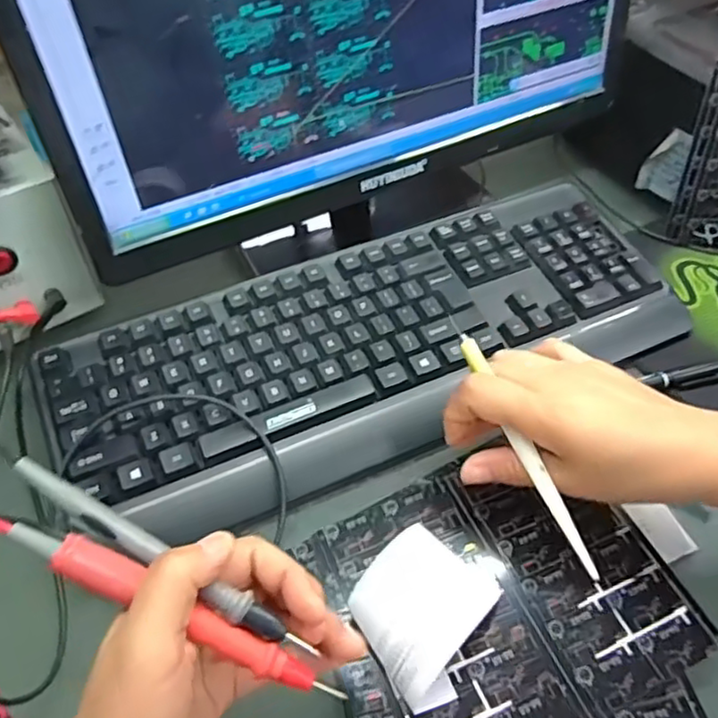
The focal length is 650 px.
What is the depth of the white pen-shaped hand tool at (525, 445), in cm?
34.0
